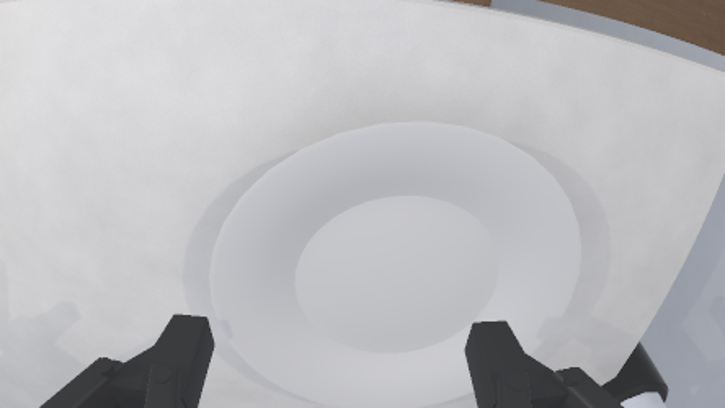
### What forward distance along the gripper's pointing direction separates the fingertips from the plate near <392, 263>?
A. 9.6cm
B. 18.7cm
A. 9.6cm

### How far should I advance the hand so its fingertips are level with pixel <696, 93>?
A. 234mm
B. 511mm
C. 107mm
C. 107mm

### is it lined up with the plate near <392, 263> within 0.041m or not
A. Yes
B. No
B. No

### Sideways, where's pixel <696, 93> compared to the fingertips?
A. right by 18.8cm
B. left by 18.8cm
A. right by 18.8cm

